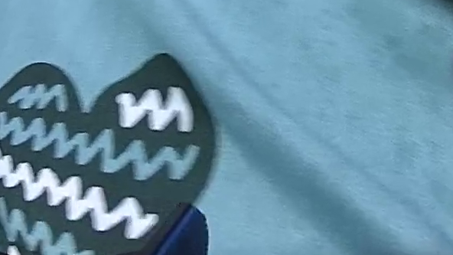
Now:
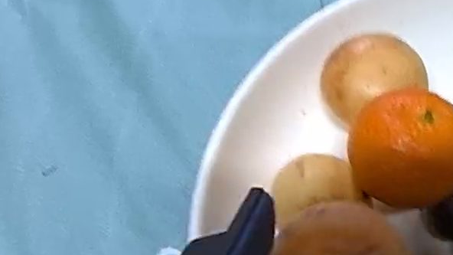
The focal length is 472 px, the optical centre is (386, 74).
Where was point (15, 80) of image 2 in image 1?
out of view
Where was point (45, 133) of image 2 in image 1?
out of view
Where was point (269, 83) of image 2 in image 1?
out of view
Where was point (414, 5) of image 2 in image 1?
out of view
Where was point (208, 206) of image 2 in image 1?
out of view
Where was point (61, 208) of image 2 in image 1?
out of view
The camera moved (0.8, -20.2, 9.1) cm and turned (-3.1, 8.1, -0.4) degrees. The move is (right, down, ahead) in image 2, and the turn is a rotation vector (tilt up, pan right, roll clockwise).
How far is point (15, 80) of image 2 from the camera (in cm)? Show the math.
Match in image 1: out of view, so can't triangulate
Depth ≈ 20.7 cm
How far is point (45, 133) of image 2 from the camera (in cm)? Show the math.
Match in image 1: out of view, so can't triangulate
Depth ≈ 19.5 cm
